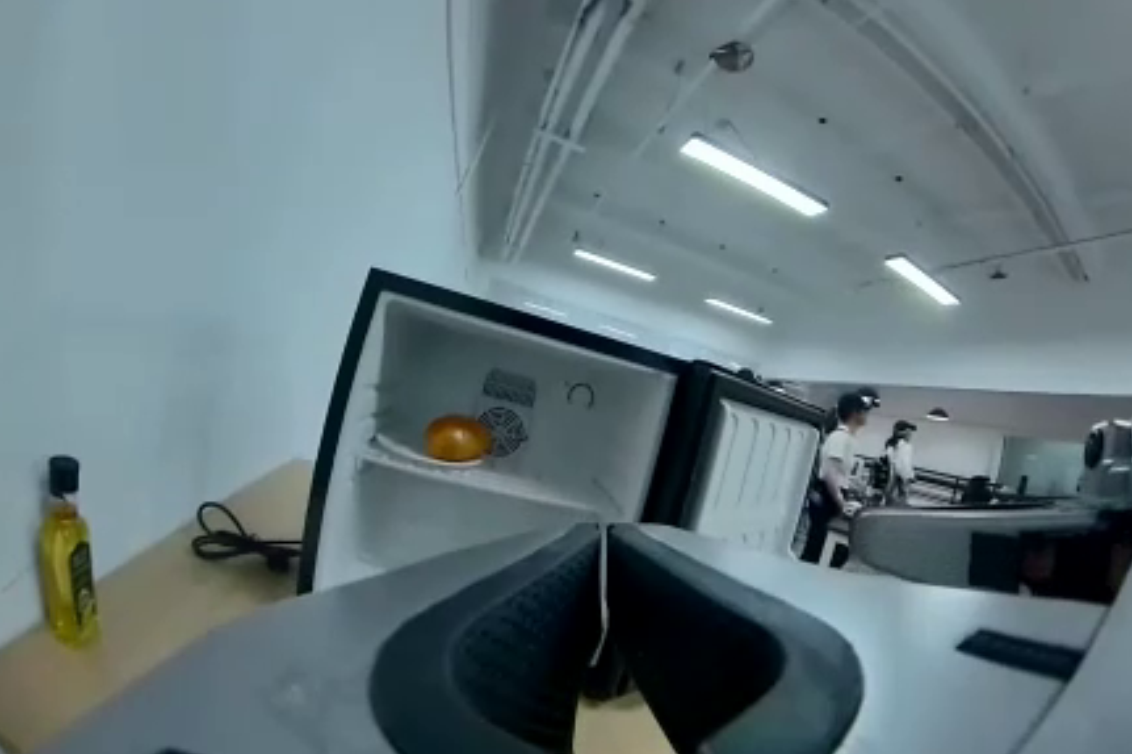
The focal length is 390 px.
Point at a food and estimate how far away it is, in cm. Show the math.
Location: (455, 440)
Opposite edges: (424, 438), (489, 438)
Span in pixels = 489 - 424 = 65 px
Real span ≈ 8.6 cm
Depth = focal length · real span / span in pixels = 390 · 8.6 / 65 = 51.6 cm
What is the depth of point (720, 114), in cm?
284.1
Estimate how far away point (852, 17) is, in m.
1.488
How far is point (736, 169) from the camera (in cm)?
239.3
